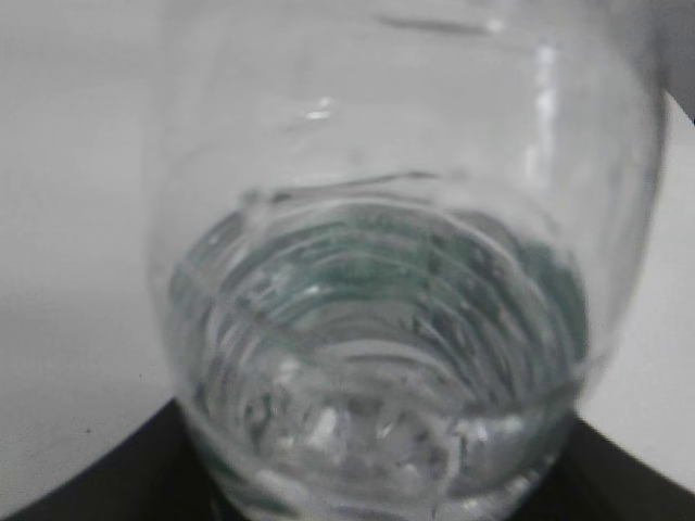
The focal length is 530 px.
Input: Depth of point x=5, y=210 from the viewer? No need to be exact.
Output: Approximately 212 mm
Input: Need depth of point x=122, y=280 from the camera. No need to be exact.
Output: Approximately 187 mm
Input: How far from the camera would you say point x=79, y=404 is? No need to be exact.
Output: Approximately 152 mm
